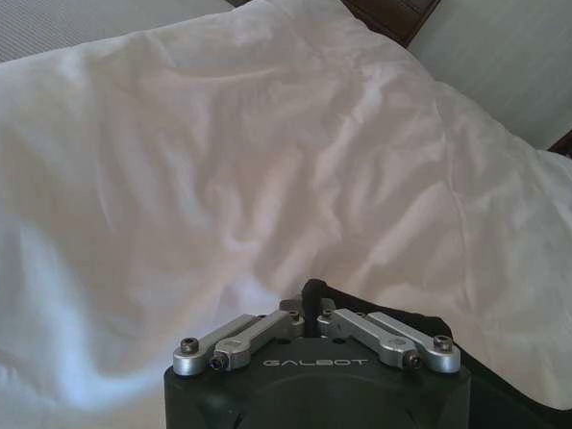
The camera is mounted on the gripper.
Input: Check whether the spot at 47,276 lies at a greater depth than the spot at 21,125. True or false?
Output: False.
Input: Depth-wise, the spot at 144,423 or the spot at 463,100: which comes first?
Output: spot at 144,423
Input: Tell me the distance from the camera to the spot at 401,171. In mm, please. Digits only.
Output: 540
